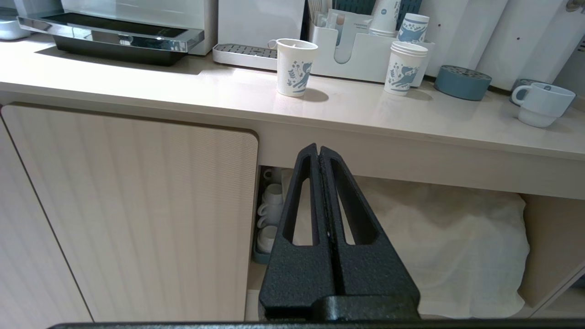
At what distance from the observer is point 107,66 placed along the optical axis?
0.559 meters

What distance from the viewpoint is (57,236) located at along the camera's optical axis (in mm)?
617

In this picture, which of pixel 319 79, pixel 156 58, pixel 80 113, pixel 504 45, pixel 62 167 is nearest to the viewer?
pixel 80 113

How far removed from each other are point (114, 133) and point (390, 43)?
578 millimetres

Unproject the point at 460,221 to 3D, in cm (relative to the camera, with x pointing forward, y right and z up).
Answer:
(79.1, 44.2, -14.9)

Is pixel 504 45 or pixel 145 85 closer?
pixel 145 85

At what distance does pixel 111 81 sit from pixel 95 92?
0.184 ft

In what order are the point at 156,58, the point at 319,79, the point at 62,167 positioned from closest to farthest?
1. the point at 62,167
2. the point at 156,58
3. the point at 319,79

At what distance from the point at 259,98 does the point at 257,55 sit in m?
0.194

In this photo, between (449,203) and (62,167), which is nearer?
(62,167)

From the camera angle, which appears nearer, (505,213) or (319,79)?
(319,79)

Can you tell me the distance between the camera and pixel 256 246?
0.834 m

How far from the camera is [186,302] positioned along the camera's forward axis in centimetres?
75.5

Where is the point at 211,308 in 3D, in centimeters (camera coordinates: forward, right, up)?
(77.4, -21.4, -37.2)

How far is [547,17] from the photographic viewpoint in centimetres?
69.9

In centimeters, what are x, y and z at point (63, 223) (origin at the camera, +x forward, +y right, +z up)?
(59.6, -46.1, -11.6)

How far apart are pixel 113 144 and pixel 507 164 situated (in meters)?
0.695

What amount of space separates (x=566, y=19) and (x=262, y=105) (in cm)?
74.0

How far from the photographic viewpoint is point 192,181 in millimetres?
543

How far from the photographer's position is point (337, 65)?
2.234 ft

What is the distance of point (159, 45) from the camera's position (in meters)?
0.553

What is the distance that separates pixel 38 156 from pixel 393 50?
0.692m

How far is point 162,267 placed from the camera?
0.677m
